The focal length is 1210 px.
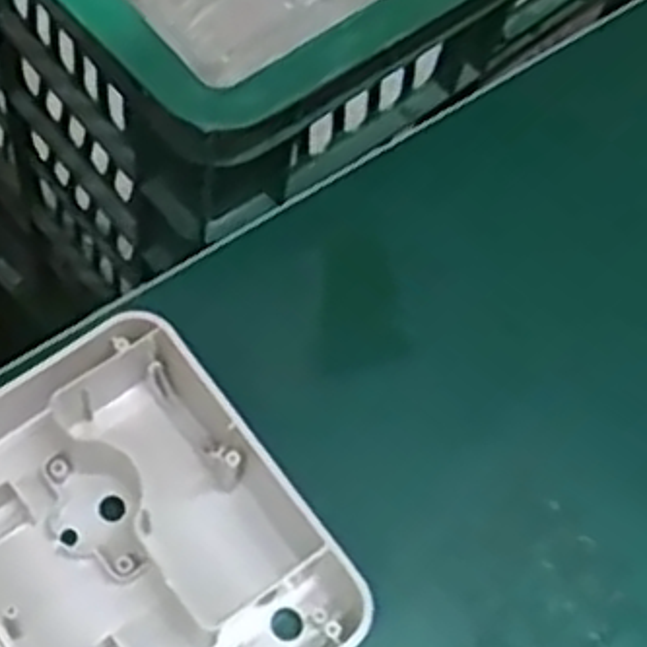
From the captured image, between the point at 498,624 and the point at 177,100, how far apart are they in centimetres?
20.0

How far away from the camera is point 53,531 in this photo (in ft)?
1.300

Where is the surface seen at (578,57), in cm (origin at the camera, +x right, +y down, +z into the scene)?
(11.9, -12.6, 57.7)

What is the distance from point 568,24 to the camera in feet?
1.825

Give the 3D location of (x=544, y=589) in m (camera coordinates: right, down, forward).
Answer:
(0.071, 0.086, 0.415)

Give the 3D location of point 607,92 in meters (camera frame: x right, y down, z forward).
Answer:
(0.133, -0.110, 0.584)

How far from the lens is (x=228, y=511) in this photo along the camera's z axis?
0.409 metres

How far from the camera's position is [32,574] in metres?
0.390

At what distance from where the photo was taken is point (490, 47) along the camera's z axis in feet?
1.708

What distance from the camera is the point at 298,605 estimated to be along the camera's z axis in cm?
40.0

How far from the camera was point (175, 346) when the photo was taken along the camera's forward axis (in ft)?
1.293

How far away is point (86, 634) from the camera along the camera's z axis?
385 millimetres

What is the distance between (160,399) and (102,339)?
1.35 inches

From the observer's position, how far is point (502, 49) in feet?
1.730
